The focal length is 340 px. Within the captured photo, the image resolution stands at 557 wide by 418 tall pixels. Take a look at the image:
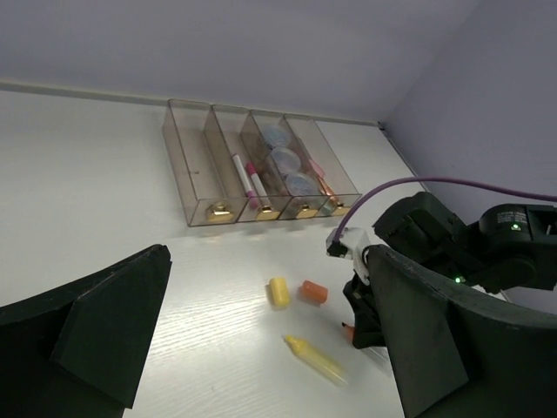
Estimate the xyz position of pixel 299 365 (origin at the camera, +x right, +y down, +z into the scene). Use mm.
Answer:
(25, 200, 448)

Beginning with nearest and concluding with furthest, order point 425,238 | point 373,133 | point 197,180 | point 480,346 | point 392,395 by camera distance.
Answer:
1. point 480,346
2. point 425,238
3. point 392,395
4. point 197,180
5. point 373,133

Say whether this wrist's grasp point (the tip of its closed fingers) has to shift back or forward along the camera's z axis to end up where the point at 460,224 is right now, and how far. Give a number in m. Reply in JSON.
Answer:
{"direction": "forward", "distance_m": 0.210}

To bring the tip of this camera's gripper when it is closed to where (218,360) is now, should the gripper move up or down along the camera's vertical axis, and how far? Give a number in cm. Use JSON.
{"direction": "down", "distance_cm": 16.0}

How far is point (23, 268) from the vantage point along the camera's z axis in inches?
14.89

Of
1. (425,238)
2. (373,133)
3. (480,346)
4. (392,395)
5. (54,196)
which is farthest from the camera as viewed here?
(373,133)

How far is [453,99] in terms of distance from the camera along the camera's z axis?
0.862 metres

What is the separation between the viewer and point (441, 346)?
83mm

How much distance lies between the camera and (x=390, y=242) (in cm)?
36.8

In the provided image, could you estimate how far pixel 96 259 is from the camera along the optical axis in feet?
1.374

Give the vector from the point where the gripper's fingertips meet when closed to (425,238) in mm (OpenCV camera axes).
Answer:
(154, 8, 198)

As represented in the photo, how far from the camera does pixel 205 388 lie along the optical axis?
38.4 cm

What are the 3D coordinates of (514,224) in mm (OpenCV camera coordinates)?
(221, 10, 318)

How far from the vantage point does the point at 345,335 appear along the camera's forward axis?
0.506 metres

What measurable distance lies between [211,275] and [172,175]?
186 mm

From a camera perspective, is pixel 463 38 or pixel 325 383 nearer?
pixel 325 383

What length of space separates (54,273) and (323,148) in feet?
1.709

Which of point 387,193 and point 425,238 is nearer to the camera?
point 425,238

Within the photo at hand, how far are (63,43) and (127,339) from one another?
0.615 meters

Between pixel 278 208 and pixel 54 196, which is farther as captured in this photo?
pixel 278 208

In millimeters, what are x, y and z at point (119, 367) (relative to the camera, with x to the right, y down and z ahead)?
(-51, 49, 107)

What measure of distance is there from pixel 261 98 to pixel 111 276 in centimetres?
74.7

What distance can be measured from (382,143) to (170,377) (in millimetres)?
787

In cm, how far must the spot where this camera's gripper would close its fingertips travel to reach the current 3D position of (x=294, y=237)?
43.7

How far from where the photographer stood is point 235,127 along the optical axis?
2.245 feet

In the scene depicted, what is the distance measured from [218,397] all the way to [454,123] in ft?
2.729

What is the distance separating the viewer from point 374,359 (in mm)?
504
